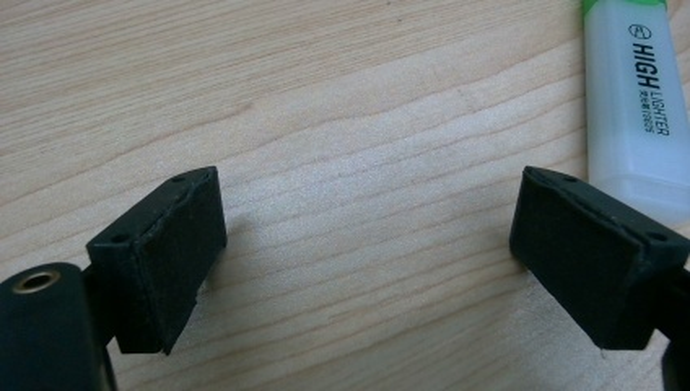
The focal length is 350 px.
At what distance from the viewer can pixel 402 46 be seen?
13.3 cm

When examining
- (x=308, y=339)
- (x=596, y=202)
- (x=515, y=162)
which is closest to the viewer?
(x=596, y=202)

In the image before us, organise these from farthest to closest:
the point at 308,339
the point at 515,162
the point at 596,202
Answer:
the point at 515,162 → the point at 308,339 → the point at 596,202

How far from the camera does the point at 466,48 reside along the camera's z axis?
0.436 ft

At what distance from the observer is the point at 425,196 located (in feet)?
0.355

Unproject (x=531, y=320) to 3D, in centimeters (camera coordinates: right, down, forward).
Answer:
(5.0, 3.3, 9.4)

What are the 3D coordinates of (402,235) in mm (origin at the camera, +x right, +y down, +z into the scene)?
(17, 12, 103)

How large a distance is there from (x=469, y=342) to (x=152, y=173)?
10.5 cm

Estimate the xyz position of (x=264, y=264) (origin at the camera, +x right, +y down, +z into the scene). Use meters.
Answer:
(-0.023, 0.019, 0.100)

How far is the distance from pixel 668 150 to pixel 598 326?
0.062 m

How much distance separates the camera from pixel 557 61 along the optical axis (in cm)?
13.1

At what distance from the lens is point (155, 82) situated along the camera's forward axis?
125 mm

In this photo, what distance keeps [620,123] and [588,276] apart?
0.194ft

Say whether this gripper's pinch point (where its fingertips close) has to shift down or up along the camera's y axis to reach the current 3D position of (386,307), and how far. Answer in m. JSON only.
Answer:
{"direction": "down", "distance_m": 0.035}

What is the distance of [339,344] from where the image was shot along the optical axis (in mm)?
91

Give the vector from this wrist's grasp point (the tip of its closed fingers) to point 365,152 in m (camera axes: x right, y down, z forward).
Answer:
(0.002, -0.009, 0.007)

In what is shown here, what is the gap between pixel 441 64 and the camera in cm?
13.0

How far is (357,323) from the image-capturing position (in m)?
0.093

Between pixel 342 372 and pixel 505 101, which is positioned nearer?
pixel 342 372

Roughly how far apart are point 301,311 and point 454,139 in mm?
72

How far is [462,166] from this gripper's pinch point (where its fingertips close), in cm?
3.3

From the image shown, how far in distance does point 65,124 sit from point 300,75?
0.081 metres

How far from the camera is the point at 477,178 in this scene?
11.1cm

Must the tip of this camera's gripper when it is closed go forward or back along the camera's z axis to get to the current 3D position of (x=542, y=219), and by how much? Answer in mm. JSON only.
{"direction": "back", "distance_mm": 26}

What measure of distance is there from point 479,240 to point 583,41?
0.310 feet

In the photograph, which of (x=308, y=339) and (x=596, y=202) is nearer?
(x=596, y=202)

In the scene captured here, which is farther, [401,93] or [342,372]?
[401,93]
